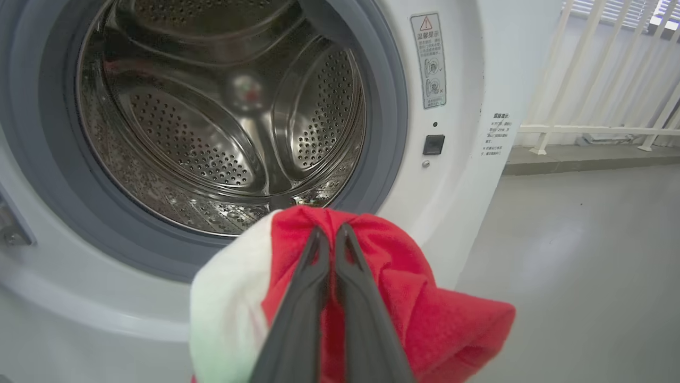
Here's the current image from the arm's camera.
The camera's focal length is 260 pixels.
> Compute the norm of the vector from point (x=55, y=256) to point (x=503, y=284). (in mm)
857 mm
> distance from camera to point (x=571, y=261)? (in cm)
75 cm
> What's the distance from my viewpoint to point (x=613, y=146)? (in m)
1.45 m
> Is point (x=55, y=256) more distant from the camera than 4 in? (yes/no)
Yes
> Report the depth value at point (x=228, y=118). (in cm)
52 cm
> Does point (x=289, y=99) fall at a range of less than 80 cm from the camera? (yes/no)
Yes
